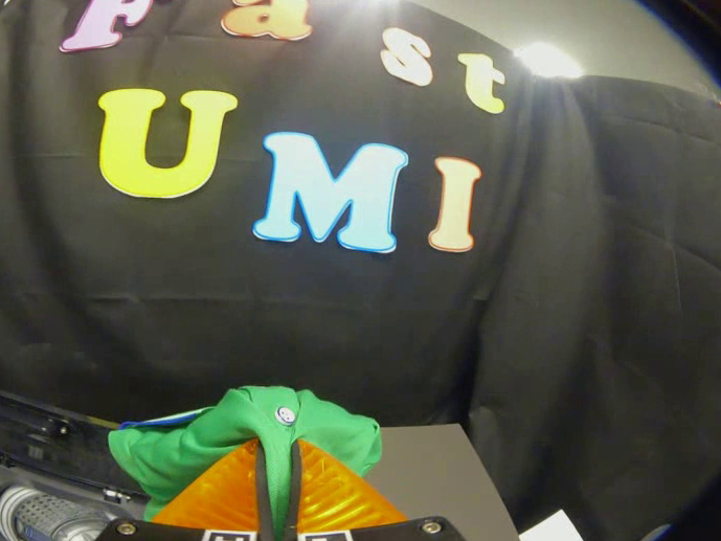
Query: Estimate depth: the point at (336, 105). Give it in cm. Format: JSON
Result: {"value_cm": 76.7}
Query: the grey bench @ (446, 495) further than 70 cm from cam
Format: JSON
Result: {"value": false}
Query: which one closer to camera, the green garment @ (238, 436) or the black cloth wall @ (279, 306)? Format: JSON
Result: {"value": "green garment"}
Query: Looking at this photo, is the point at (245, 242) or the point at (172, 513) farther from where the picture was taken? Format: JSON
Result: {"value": "point at (245, 242)"}
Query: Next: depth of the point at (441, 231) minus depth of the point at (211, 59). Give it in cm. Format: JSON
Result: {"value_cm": 33.3}
